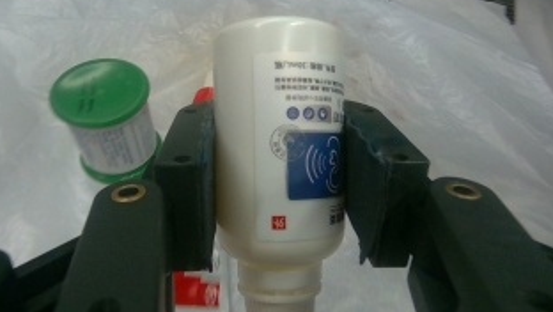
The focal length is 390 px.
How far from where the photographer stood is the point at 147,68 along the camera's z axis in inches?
9.00

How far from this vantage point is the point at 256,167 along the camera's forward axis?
8.8 cm

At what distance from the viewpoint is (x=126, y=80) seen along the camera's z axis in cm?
15.6

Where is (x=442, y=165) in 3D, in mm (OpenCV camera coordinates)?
(89, 5, 212)

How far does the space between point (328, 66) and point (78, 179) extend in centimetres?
14.4

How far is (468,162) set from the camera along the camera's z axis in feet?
0.706

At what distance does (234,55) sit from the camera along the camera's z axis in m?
0.088

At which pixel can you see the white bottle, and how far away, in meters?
[280, 135], 0.086 meters

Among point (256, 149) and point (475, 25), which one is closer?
point (256, 149)

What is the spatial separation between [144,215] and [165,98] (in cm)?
16.0

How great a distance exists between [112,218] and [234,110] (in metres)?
0.037

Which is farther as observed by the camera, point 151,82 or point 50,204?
point 151,82

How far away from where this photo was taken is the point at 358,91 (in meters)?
0.240

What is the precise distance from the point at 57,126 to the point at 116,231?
161 millimetres

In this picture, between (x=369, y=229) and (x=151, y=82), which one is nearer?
(x=369, y=229)

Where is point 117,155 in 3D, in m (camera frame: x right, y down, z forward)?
(-0.068, 0.000, 0.161)

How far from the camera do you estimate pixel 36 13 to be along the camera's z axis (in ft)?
0.786

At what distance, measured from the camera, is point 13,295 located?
2.33 inches
